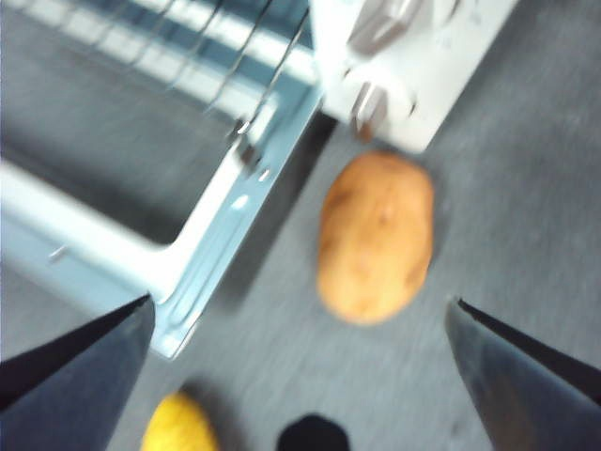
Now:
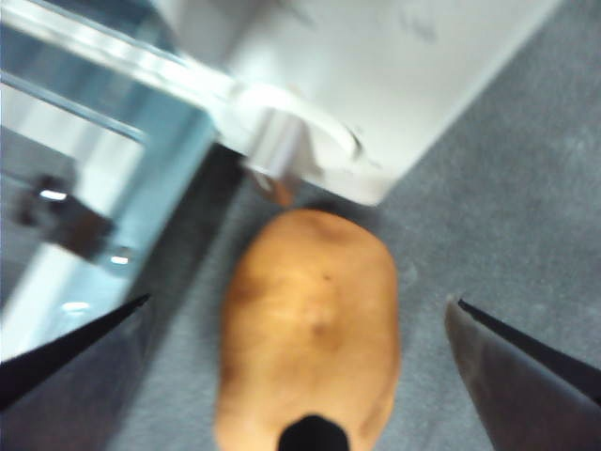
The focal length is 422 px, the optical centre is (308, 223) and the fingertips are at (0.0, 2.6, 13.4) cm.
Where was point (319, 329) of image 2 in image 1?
[383, 219]
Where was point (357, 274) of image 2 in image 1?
[408, 190]
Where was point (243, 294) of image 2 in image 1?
[338, 197]
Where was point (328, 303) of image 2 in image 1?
[389, 204]
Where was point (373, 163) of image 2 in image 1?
[422, 118]
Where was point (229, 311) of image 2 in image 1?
[328, 209]
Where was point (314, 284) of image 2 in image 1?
[381, 193]
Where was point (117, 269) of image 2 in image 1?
[262, 181]
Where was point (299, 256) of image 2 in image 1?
[372, 176]
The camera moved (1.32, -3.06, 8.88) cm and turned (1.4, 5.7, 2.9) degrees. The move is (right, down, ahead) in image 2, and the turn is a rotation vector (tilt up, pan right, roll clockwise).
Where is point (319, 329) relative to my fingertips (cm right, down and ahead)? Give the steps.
In image 1: (383, 219)
Lens distortion: small
Corrected for the turn = (383, 219) rotated by (-1.4, -5.7, -2.9) degrees = (340, 227)
Disparity in y = 227 - 329 = -102 px
Pixels from centre = 227 - 223 = 4 px
Depth = (focal length * move down - pixels from centre * move ahead) / disparity = (422 * (-3.06) - 4 * 8.88) / (-102) = (-1291.32 - 35.52) / (-102) = -1326.84 / (-102) = 13.0 cm
Right of the camera = (x - centre x) * depth / focal length = (319 - 308) * 13.0 / 422 = 0.3 cm
Down from the camera = (y - centre y) * depth / focal length = (329 - 223) * 13.0 / 422 = 3.3 cm
Offset = (right, down, depth) - fingertips = (0.3, 3.3, 13.0) - (0.0, 2.6, 13.4) = (0.3, 0.7, -0.4) cm
Is that point where the fingertips would close? yes
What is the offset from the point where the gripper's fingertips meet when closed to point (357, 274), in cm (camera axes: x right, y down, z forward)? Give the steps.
In image 1: (408, 190)
Lens distortion: small
Corrected for the turn = (408, 190) rotated by (-1.4, -5.7, -2.9) degrees = (363, 197)
Disparity in y = 197 - 274 = -77 px
Pixels from centre = 197 - 223 = -26 px
Depth = (focal length * move down - pixels from centre * move ahead) / disparity = (422 * (-3.06) - (-26) * 8.88) / (-77) = (-1291.32 - (-230.88)) / (-77) = -1060.44 / (-77) = 13.8 cm
Right of the camera = (x - centre x) * depth / focal length = (357 - 308) * 13.8 / 422 = 1.6 cm
Down from the camera = (y - centre y) * depth / focal length = (274 - 223) * 13.8 / 422 = 1.7 cm
Offset = (right, down, depth) - fingertips = (1.6, 1.7, 13.8) - (0.0, 2.6, 13.4) = (1.6, -0.9, 0.4) cm
Is that point where the fingertips would close? maybe
